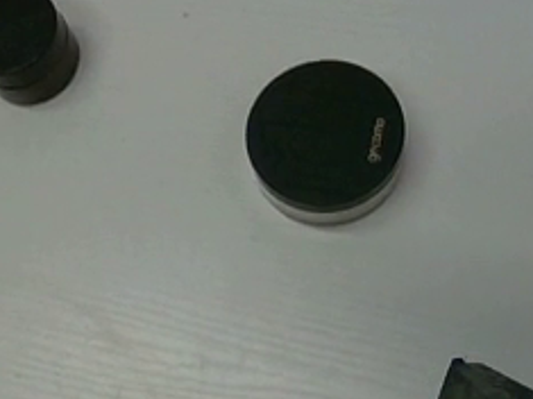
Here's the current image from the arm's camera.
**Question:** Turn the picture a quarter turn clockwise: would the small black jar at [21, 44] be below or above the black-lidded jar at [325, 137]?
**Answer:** Above.

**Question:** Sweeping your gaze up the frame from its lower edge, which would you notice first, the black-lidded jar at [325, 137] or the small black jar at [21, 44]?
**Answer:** The black-lidded jar.

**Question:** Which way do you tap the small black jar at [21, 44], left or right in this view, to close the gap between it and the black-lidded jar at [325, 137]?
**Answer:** Right.

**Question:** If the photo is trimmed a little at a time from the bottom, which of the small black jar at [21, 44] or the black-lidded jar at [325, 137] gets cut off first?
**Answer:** The black-lidded jar.

